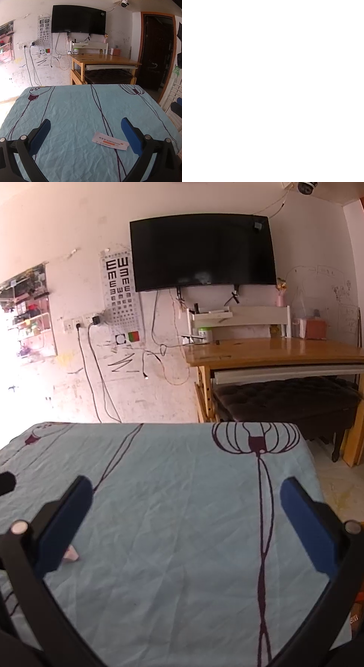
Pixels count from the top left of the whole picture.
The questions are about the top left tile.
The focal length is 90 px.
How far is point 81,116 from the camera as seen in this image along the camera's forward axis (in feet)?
0.725

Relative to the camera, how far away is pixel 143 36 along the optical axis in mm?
1402

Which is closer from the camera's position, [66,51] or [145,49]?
[66,51]

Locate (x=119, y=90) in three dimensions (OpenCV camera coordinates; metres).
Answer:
(0.123, -0.004, 0.358)

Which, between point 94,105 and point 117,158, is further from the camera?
point 94,105

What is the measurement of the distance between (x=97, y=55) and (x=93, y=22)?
657mm

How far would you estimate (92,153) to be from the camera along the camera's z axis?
136 mm

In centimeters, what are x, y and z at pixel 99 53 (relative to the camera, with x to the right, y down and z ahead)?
(17.4, -75.5, 160.2)

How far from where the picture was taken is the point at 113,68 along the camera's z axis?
1.089 meters

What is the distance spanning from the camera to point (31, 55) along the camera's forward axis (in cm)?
109.5

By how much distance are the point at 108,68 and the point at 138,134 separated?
1.066 meters

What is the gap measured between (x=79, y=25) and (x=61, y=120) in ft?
4.946

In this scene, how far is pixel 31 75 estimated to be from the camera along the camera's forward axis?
48.76 inches

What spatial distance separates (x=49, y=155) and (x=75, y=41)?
141.3 cm

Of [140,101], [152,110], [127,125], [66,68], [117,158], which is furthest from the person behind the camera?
[66,68]

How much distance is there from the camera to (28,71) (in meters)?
1.183

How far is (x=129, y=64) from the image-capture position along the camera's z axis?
4.047 feet
